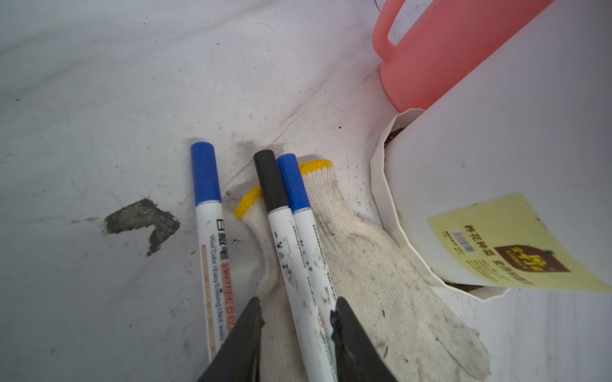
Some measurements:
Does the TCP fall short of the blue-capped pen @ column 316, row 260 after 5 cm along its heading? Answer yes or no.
no

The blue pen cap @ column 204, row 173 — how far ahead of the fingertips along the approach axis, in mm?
The fingertips would come level with the blue pen cap @ column 204, row 173 after a forward move of 51 mm.

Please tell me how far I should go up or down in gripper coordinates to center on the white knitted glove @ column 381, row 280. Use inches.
For the arm to point straight at the white knitted glove @ column 381, row 280, its up/down shift in the gripper's frame is 1.2 in down.

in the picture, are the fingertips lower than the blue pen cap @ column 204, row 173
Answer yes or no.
Yes.

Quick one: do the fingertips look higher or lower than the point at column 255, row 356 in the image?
In the image, the fingertips appear higher than the point at column 255, row 356.

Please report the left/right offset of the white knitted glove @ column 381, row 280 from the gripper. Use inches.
Measured sideways from the fingers, the position of the white knitted glove @ column 381, row 280 is 2.2 in to the right.

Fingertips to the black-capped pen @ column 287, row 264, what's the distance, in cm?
Measured from the fingertips, the black-capped pen @ column 287, row 264 is 2.4 cm away.

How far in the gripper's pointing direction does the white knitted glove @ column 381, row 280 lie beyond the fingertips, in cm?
Projected onto the approach axis, the distance from the fingertips to the white knitted glove @ column 381, row 280 comes to 4.2 cm.

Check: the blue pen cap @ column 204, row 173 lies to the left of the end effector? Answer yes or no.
yes

